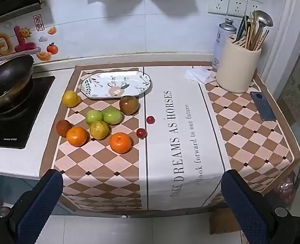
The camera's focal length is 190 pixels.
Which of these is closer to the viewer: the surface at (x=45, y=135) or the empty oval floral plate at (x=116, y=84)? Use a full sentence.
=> Between the empty oval floral plate at (x=116, y=84) and the surface at (x=45, y=135), the nearer to the camera turns out to be the surface at (x=45, y=135).
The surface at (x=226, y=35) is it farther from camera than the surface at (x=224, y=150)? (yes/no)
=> yes
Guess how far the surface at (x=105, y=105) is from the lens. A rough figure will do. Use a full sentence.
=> The image puts the surface at (x=105, y=105) at a depth of 0.70 meters.
